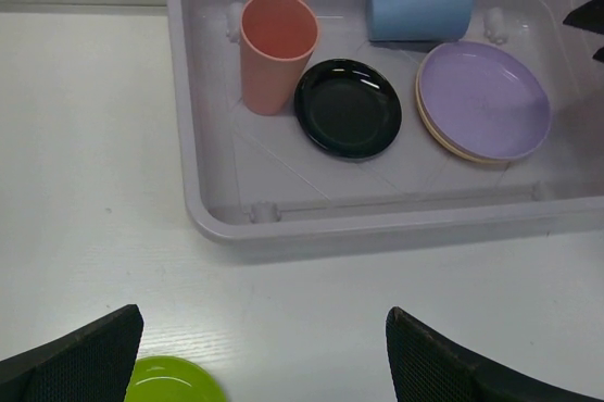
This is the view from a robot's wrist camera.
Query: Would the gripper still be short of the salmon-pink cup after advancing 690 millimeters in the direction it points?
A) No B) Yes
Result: A
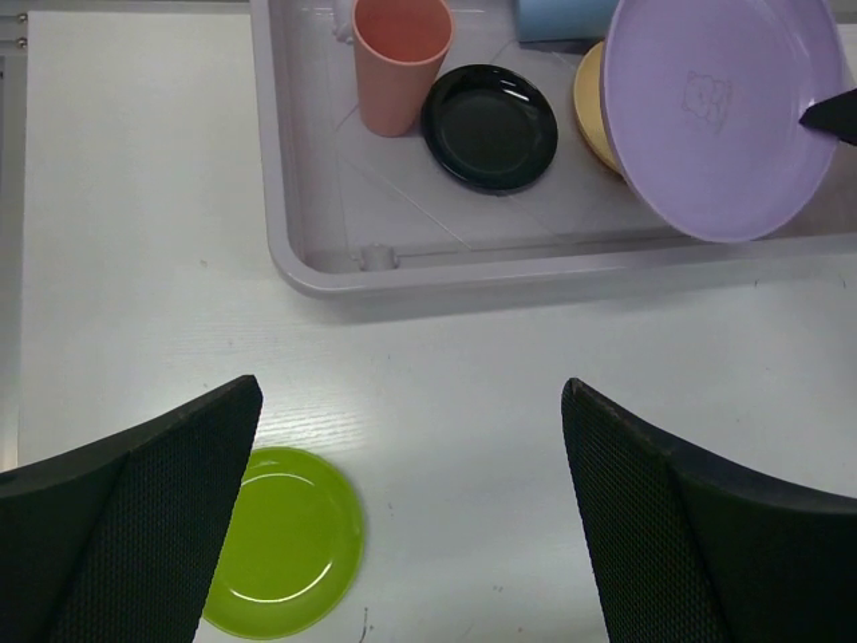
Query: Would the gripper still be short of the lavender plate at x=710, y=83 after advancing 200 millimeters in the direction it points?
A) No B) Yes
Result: B
